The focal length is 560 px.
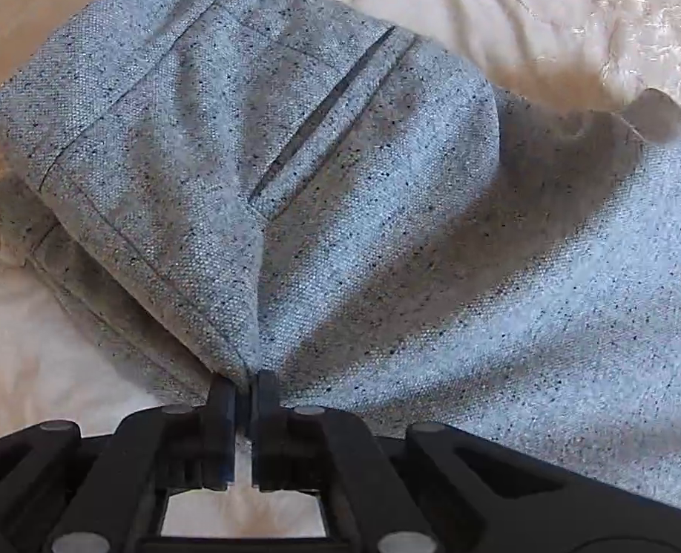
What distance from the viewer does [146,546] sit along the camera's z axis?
5.9cm

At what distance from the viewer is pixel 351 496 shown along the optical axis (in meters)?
0.074

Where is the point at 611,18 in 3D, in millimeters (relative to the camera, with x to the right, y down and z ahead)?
(207, -183, 342)

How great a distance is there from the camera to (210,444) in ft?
0.339

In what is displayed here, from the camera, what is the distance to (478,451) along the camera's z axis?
9.2 cm

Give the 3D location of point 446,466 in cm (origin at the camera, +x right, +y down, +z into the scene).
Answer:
(1.8, 3.0, 8.4)

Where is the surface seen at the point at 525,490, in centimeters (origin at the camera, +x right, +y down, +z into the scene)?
(3.1, 3.4, 8.3)

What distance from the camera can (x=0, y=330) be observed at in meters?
0.244

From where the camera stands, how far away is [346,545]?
6.4cm

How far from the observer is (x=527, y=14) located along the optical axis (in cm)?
33.1

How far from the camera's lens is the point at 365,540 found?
0.210 ft

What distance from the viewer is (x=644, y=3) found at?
35.3 centimetres
